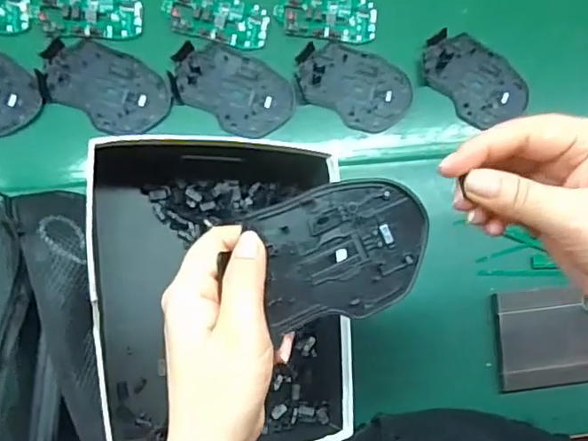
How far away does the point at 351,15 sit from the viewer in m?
0.583

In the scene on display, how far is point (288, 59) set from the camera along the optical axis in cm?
57.2

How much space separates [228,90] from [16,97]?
0.191 meters

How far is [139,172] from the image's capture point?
0.498 m

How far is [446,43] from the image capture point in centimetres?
57.6

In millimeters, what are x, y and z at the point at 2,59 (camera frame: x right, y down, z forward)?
(-260, -139, 569)

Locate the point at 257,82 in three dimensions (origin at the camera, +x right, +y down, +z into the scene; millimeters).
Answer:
(-31, -127, 573)

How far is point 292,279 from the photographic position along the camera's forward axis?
1.002ft

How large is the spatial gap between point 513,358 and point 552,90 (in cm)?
34.1

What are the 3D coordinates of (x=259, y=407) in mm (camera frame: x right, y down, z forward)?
(-17, 96, 275)

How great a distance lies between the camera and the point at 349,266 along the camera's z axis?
309mm

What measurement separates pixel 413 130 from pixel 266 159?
158mm

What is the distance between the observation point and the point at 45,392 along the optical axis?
456mm

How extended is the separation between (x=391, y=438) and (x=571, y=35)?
54.4cm

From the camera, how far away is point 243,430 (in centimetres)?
27.0

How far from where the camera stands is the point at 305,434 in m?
0.477
